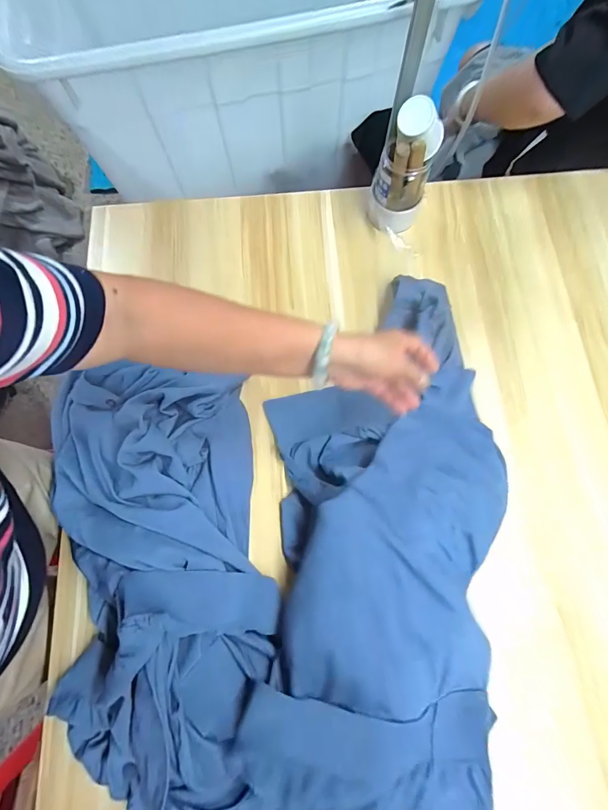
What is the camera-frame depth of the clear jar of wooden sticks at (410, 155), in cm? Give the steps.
Edges: (429, 97), (382, 231)
Actual size parallel to the image plane ≈ 21.6 cm
Size in the image = √((429 - 382)² + (231 - 97)²) = 142 px
Focal length ≈ 380 px
Distance from the camera = focal length · actual size / size in the image = 380 · 21.6 / 142 = 57.8 cm
